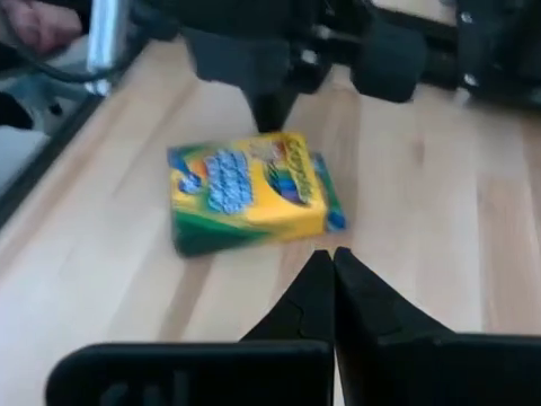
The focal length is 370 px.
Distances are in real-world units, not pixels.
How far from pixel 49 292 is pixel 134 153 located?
0.113 meters

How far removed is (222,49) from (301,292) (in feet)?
0.450

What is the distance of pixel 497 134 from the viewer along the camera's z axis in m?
0.307

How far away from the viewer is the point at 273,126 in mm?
271

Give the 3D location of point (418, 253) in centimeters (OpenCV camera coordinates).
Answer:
(10.2, 3.4, 24.4)

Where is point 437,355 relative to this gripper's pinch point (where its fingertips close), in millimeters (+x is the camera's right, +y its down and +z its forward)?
(2, -2, -70)

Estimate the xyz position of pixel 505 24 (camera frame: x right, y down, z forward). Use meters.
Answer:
(0.208, -0.158, 0.309)

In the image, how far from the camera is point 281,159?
0.799 feet

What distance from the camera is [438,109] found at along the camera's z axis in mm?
322

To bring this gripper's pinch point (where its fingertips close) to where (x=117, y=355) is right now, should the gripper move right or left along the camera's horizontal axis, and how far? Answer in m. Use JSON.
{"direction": "left", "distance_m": 0.030}

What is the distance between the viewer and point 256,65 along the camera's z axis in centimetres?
17.8

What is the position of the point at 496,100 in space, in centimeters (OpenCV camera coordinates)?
(20.9, -9.4, 32.4)

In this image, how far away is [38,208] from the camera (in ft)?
0.831

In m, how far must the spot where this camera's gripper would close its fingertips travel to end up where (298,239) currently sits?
0.137

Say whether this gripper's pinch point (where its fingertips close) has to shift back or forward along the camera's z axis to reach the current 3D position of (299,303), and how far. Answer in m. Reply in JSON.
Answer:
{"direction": "back", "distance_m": 0.038}

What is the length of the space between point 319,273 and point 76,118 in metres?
0.284

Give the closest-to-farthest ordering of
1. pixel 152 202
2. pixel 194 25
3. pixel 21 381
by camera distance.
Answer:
pixel 194 25 → pixel 21 381 → pixel 152 202

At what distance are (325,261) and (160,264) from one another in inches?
6.50

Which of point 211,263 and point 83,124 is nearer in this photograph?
point 211,263

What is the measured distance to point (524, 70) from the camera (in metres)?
0.312

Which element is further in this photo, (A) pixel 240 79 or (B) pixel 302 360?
(A) pixel 240 79

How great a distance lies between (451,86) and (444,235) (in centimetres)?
16.8

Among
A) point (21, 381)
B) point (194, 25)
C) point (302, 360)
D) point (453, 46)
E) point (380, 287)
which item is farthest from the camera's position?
point (453, 46)

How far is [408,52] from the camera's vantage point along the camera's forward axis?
0.639ft

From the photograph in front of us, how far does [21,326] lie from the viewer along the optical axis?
21.1 cm

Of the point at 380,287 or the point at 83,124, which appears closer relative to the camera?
the point at 380,287

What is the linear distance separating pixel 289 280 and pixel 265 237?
3.1 cm
